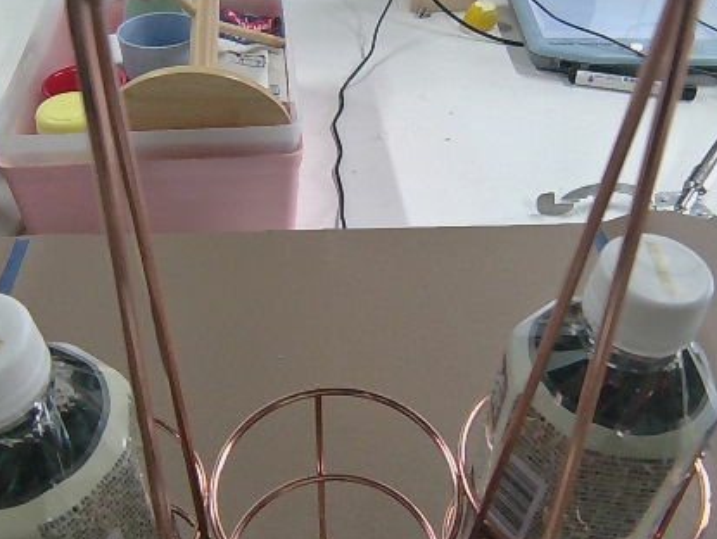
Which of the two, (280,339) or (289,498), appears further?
(280,339)

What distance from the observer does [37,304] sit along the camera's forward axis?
0.50 m

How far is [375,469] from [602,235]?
0.832 ft

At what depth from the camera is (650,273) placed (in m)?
0.21

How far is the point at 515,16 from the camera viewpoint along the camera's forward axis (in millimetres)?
1081

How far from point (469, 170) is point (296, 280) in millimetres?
340

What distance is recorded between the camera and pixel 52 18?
781mm

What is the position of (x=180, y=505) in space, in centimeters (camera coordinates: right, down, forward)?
(-8.8, 11.6, 39.9)

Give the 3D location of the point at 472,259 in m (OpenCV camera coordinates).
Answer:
(0.077, -0.007, 0.543)

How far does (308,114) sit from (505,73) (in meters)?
0.26

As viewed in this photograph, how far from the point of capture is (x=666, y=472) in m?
0.23

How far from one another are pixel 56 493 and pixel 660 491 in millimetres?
165

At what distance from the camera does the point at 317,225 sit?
28.85 inches

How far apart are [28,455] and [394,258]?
360mm

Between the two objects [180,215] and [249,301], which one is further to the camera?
[180,215]

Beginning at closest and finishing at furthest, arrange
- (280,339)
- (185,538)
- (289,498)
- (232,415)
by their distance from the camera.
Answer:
1. (185,538)
2. (289,498)
3. (232,415)
4. (280,339)

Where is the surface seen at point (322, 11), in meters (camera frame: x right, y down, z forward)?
(-0.049, -0.351, 1.082)

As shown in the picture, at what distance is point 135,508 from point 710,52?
3.034 ft

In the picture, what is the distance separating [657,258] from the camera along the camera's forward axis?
214 mm

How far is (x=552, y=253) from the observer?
0.55 meters

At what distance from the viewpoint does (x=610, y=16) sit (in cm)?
101.4

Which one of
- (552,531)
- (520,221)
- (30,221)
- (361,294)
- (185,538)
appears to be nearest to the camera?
(552,531)
